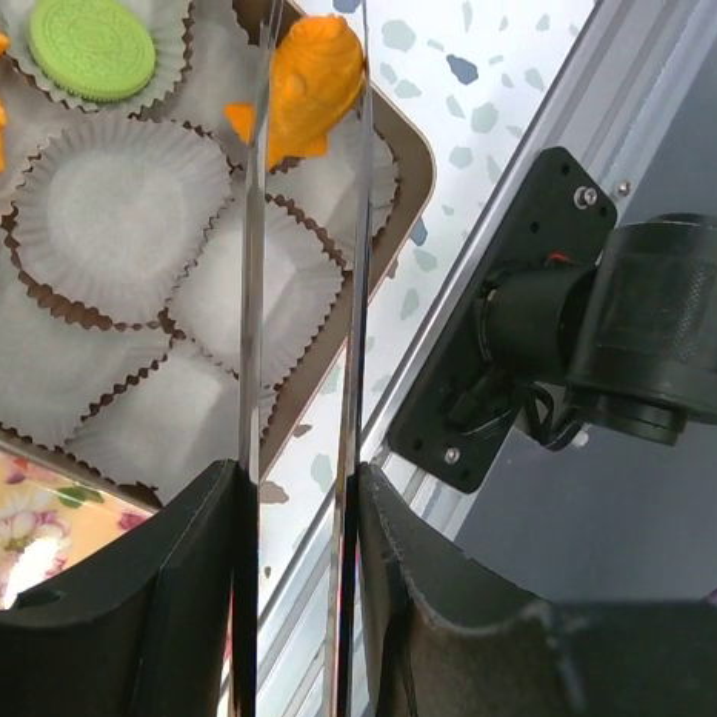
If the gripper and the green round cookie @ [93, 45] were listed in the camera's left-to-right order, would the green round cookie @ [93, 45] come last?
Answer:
no
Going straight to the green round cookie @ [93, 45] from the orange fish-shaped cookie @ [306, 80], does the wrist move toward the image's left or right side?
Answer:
left
